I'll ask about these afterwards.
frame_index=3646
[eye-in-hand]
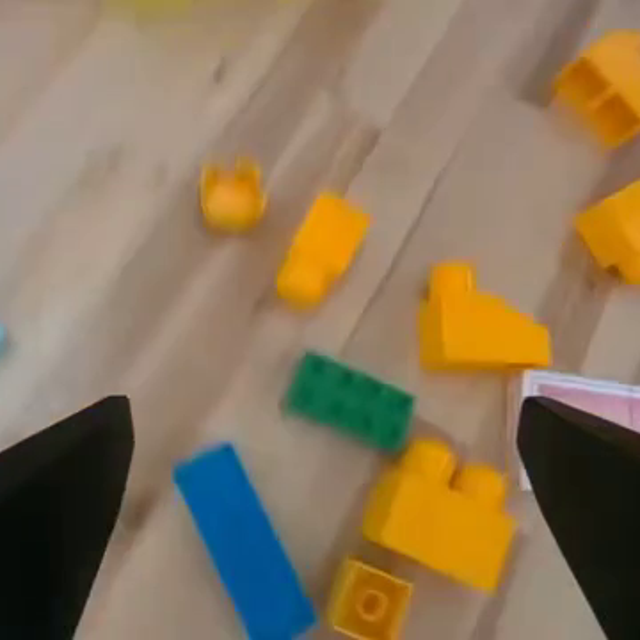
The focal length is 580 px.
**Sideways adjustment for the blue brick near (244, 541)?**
Left 2.8 cm

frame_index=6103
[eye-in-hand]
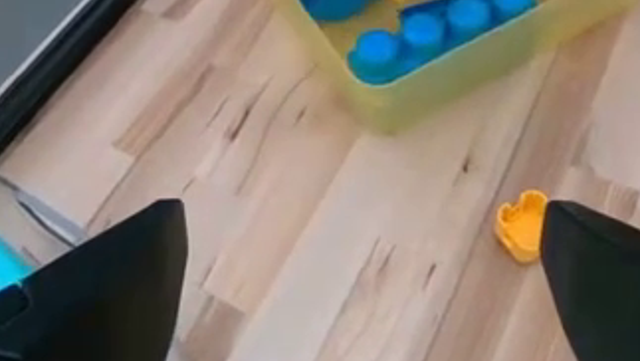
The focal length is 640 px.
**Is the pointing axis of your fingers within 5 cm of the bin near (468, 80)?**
No

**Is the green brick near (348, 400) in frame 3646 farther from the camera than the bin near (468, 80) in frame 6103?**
No

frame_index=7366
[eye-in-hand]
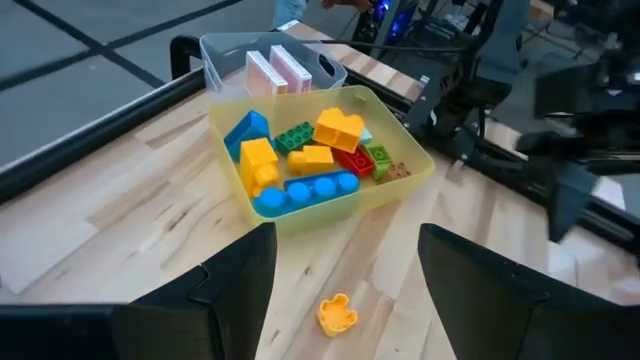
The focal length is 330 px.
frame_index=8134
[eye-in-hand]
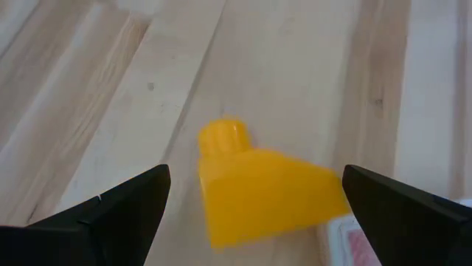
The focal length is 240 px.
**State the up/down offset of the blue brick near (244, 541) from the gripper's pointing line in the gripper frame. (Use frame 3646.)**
Down 13.7 cm

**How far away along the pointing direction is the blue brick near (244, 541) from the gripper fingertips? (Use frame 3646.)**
12.9 cm

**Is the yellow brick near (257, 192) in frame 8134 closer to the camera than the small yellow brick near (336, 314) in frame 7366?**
Yes

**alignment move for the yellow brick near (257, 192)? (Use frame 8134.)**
Left 0.1 cm, down 0.4 cm

